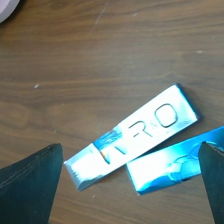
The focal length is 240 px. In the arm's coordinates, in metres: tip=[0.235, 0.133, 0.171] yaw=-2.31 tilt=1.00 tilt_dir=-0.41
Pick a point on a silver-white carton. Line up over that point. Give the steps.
Silver-white carton: at (133, 134)
Spot straight below the gripper: (180, 139)
Gap right in the picture ≈ -0.059 m
Gap up in the picture ≈ 0.004 m
Picture right, in the arm's axes = (cos(yaw), sin(yaw)) = (cos(-2.31), sin(-2.31)) = (-0.674, -0.739)
Picture up, in the arm's axes = (-sin(yaw), cos(yaw)) = (0.739, -0.674)
Move = gap right · picture right + gap up · picture up = -0.059 · (-0.674, -0.739) + 0.004 · (0.739, -0.674) = (0.043, 0.041) m
Goal = tip + move = (0.235, 0.133) + (0.043, 0.041) = (0.278, 0.174) m
Length of the move = √(0.043² + 0.041²) = 0.059 m
Lined up before the move (within 0.02 m)? 0.059 ≥ 0.02, so no
